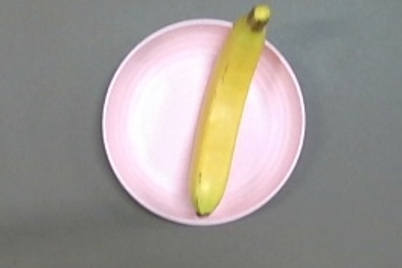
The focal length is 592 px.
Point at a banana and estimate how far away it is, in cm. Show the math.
Location: (224, 116)
Endpoints: (196, 211), (250, 11)
Size in pixels = √((250 − 196)² + (211 − 11)²) = 207 px
Physical size ≈ 18.1 cm
Depth = focal length × physical size ÷ size in pixels = 592 × 18.1 ÷ 207 = 51.8 cm
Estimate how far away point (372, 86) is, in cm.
58.4
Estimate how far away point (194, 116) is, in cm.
58.4
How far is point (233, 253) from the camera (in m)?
0.614
